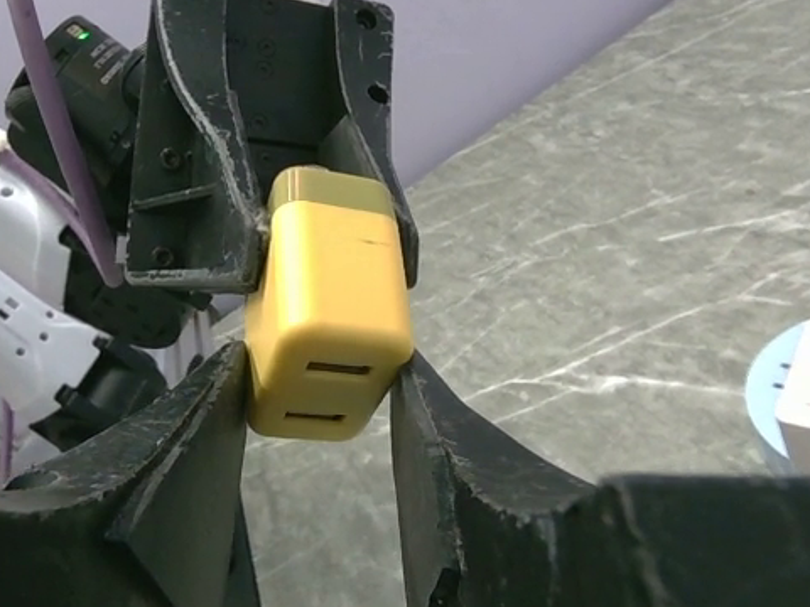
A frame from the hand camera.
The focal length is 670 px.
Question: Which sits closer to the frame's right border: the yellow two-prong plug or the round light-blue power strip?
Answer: the round light-blue power strip

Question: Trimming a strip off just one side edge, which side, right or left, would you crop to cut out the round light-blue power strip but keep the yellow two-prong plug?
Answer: right

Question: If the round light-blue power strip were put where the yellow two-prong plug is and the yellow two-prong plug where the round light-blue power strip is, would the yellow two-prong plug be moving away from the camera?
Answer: yes

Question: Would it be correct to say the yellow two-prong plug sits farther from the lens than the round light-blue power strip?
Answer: no

